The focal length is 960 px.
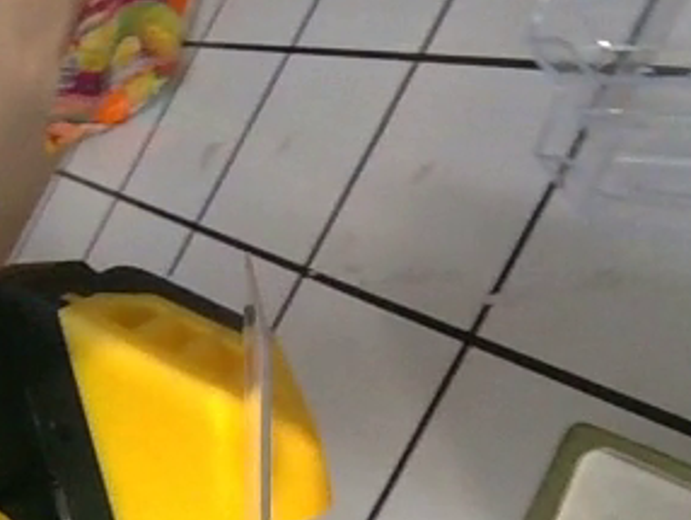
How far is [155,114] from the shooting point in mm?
562

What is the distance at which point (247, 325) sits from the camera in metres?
0.179

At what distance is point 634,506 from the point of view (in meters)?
0.250

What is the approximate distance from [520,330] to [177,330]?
0.157 m

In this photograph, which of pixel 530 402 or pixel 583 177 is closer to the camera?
pixel 530 402

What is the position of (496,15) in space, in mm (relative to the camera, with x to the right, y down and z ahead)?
(56, -92, 382)

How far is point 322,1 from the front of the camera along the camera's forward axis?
48.2 centimetres

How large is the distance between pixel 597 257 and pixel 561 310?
19mm

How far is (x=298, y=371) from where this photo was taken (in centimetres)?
37.0

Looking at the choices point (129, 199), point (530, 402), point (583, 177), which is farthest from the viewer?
point (129, 199)

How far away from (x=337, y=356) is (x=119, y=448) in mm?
185

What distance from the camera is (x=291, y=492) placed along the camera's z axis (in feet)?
0.505

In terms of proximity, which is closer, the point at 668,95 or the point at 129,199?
the point at 668,95

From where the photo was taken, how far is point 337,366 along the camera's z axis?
13.98 inches

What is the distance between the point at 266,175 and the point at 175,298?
265mm

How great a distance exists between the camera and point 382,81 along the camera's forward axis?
416mm

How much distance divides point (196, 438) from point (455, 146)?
8.81 inches

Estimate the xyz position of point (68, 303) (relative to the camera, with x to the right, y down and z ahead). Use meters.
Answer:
(-0.053, 0.008, 0.177)

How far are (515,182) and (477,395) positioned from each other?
0.077 meters

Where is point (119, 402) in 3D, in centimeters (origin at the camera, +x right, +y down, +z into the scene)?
(-4.2, 2.6, 17.3)

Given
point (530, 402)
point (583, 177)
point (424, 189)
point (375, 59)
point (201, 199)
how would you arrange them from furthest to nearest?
1. point (201, 199)
2. point (375, 59)
3. point (424, 189)
4. point (583, 177)
5. point (530, 402)

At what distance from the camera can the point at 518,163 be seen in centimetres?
33.9
